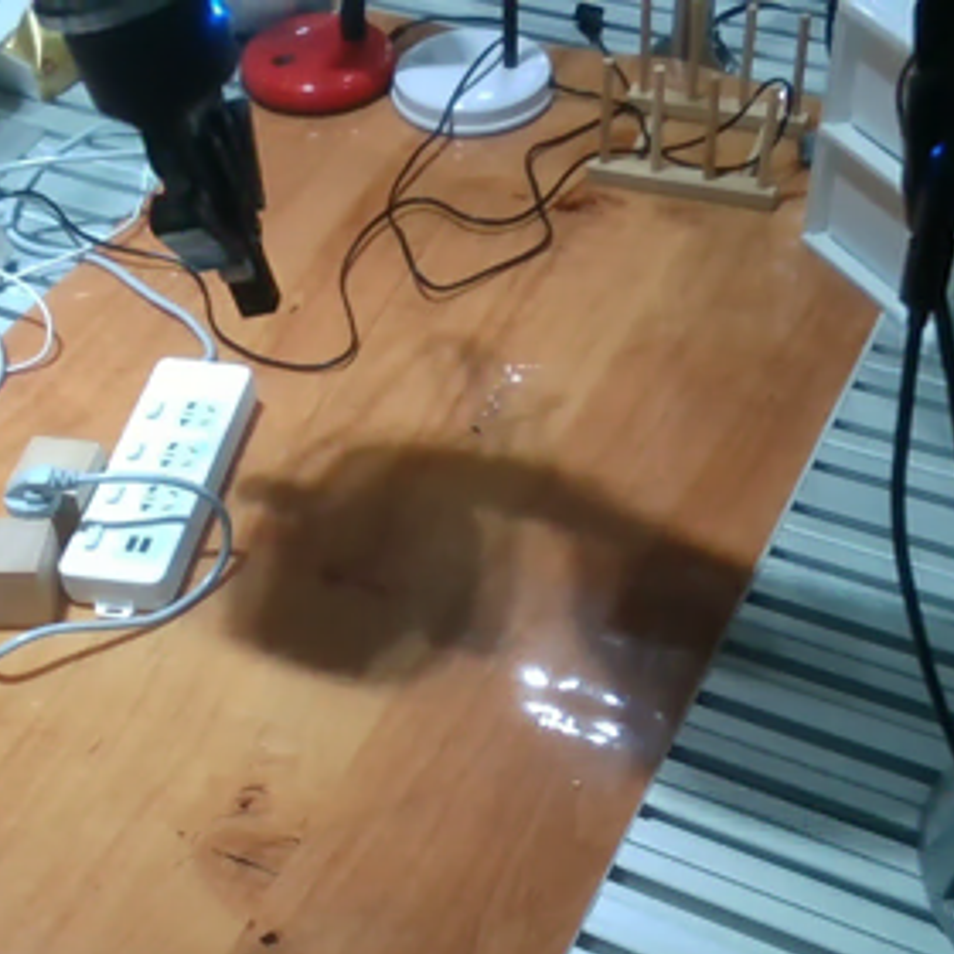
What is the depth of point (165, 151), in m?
0.751
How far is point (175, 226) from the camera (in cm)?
75.1
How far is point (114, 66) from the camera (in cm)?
72.5
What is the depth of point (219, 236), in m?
0.771
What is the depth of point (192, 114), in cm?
76.1
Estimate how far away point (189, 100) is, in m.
0.737
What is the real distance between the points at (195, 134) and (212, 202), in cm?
4.3
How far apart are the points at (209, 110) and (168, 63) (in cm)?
5.9
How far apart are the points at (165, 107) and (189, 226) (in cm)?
5.5
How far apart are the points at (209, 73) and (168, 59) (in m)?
0.022
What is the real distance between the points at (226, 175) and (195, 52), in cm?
6.6
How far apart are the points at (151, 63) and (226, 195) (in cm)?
8.0
